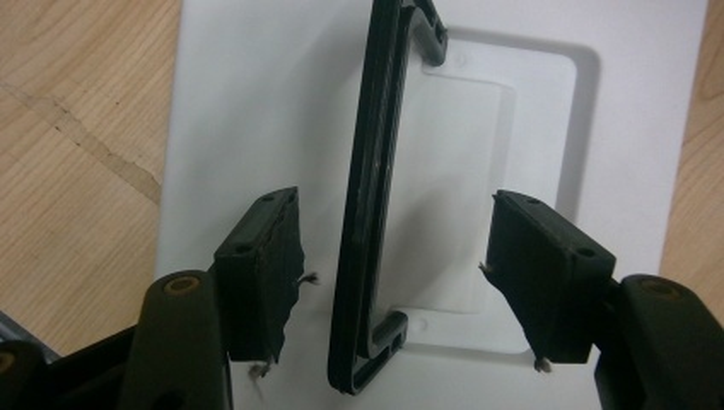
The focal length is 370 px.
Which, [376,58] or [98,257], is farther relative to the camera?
[98,257]

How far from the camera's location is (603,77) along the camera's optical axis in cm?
13.9

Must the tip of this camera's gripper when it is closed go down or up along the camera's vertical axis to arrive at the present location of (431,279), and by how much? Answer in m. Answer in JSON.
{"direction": "down", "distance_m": 0.021}

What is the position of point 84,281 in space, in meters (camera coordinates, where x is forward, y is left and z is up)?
(0.157, 0.119, -0.032)

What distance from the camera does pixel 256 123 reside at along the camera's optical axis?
14.5 centimetres

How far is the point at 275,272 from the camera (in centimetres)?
8.2

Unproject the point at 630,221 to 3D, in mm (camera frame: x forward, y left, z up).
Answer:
(143, -104, -6)

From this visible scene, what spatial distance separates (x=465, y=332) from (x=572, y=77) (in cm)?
10.6

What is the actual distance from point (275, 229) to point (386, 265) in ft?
0.22

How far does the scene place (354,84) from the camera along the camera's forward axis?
5.66 inches

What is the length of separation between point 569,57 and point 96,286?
21.3 cm

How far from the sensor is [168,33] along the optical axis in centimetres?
15.0

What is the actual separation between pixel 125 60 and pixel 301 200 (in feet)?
0.31

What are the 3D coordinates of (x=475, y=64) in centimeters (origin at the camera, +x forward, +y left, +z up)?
(13.8, -4.2, 5.3)

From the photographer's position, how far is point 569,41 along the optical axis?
0.14m

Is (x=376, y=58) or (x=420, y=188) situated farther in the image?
(x=420, y=188)

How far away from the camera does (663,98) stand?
0.458ft

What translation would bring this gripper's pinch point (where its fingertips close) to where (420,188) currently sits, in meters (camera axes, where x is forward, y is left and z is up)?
(0.028, -0.013, 0.014)

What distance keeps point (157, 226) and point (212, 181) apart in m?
0.03

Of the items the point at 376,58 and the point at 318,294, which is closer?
the point at 376,58

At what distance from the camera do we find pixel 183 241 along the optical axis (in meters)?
0.14

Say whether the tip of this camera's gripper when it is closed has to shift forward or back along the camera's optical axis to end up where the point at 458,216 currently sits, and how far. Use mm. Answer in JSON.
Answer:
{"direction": "forward", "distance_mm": 26}

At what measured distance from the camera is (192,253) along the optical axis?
0.458 ft

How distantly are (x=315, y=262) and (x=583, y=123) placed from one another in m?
0.12

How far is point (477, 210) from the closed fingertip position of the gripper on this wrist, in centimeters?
4.0
